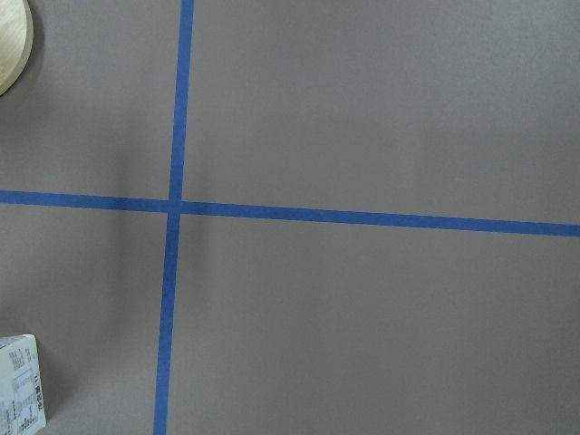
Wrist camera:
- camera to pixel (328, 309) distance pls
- 339 millimeters
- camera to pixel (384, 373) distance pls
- 340 millimeters
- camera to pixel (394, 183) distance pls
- 345 millimeters
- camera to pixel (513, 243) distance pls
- 349 millimeters
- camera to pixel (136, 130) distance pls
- 333 millimeters
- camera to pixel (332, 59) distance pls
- 344 millimeters
